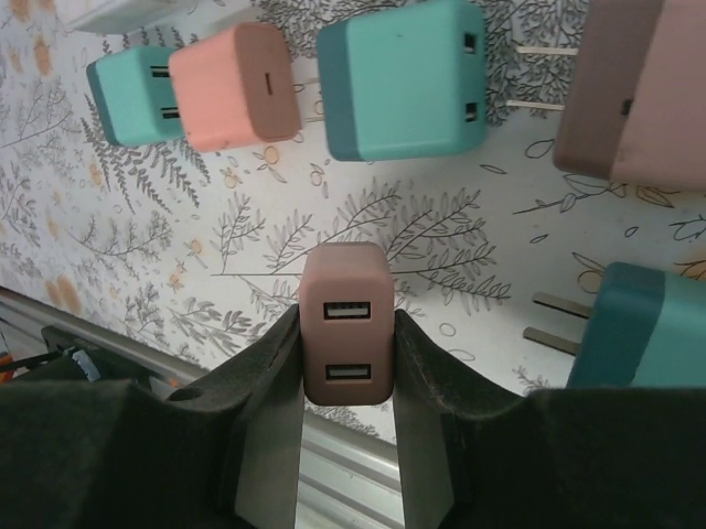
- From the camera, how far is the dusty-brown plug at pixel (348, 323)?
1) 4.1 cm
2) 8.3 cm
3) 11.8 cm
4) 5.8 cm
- 3
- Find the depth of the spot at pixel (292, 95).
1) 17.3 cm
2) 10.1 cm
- 1
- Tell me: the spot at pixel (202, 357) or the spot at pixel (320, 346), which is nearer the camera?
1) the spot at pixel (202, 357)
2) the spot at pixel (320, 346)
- 2
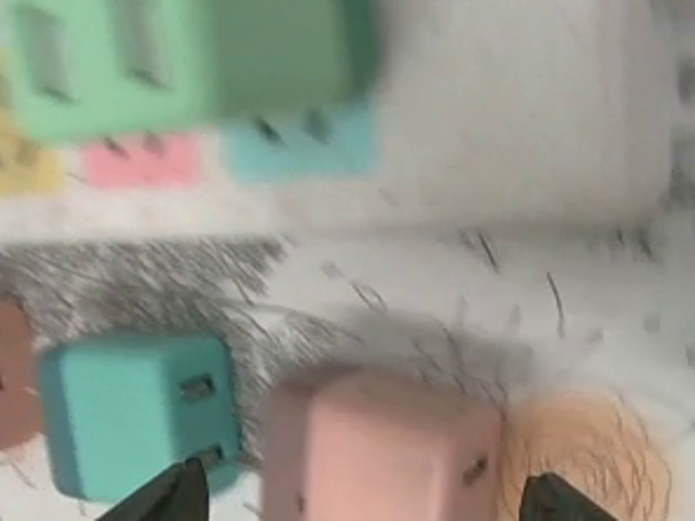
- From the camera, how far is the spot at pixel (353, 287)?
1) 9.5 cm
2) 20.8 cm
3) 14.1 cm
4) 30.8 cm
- 2
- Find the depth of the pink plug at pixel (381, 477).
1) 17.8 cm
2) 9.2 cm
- 1
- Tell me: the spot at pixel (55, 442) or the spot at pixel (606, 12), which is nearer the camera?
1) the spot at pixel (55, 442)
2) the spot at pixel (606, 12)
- 2
